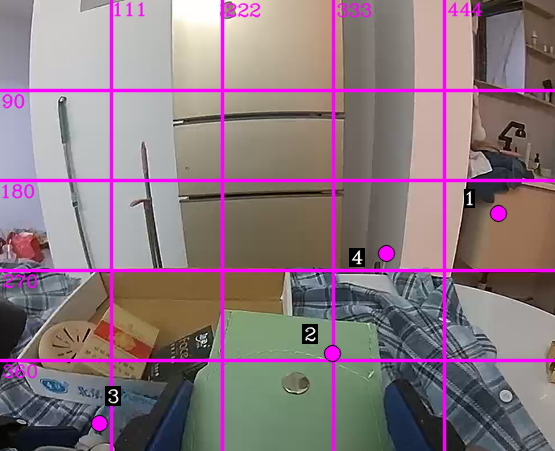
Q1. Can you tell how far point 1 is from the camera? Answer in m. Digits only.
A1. 1.174

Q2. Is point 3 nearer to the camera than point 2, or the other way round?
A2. point 2

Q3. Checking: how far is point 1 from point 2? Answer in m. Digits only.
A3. 1.344

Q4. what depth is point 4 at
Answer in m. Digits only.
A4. 1.416

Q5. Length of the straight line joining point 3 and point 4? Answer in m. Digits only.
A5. 1.357

